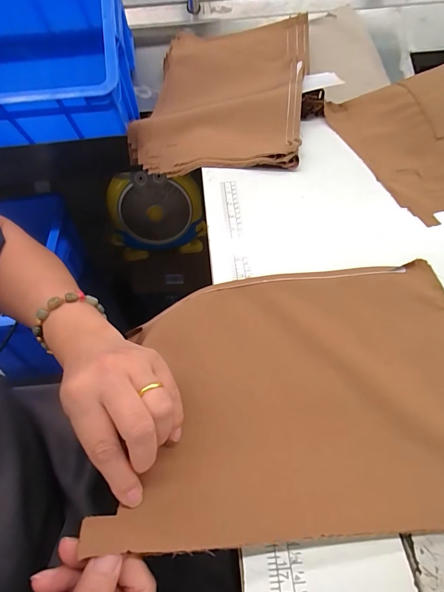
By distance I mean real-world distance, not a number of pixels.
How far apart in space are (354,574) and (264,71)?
779 mm

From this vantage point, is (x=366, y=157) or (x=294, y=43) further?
(x=294, y=43)

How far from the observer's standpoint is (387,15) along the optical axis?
0.77 metres

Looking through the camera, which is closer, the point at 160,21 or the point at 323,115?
the point at 323,115

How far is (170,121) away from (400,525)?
1.963ft

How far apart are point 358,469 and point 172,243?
0.76 meters

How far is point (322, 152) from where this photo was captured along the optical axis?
486 mm

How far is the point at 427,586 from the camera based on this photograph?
20.1 centimetres

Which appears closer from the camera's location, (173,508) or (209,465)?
(173,508)

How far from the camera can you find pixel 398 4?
78.0 centimetres

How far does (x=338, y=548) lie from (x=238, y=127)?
54.7 cm

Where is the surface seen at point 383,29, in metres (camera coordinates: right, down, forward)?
(0.356, -0.582, 0.744)

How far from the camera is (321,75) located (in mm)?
657

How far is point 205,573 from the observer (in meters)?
0.34

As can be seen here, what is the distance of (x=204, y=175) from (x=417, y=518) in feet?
1.48

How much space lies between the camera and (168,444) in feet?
0.82

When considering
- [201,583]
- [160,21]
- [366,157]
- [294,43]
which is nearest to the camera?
[201,583]

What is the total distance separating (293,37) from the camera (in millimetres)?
689

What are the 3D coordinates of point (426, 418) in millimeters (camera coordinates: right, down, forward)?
(166, 102, 260)

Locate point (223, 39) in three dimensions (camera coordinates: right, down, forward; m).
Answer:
(0.003, -0.551, 0.730)

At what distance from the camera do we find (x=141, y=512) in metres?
0.21

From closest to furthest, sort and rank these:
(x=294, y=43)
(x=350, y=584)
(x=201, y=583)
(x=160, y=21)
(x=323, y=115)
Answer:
1. (x=350, y=584)
2. (x=201, y=583)
3. (x=323, y=115)
4. (x=294, y=43)
5. (x=160, y=21)

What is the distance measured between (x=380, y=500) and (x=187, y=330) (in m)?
0.21
